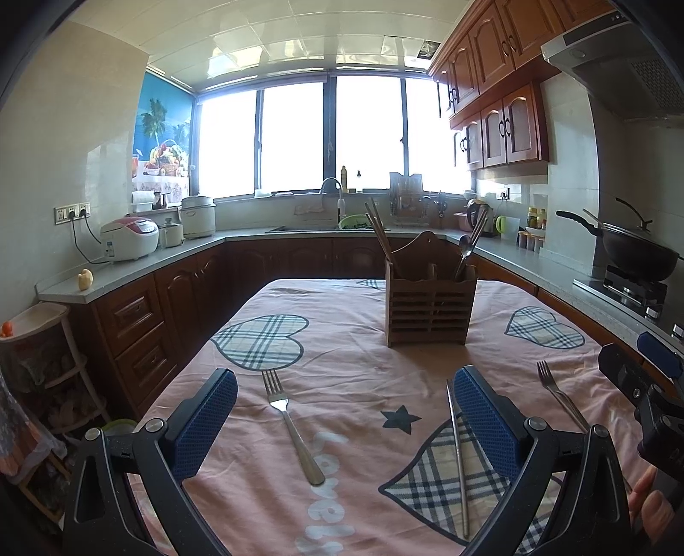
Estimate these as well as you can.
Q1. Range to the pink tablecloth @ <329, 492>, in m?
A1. I'd say 0.187m.

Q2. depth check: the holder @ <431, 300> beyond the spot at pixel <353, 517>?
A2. Yep.

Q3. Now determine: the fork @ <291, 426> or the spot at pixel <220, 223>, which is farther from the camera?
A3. The farther one is the spot at pixel <220, 223>.

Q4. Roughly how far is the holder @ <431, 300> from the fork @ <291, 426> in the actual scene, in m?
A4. About 0.281m, straight-line.

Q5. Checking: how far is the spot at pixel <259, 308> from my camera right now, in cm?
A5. Its depth is about 59.2cm.

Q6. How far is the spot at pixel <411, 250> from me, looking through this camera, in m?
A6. Depth: 0.447m.

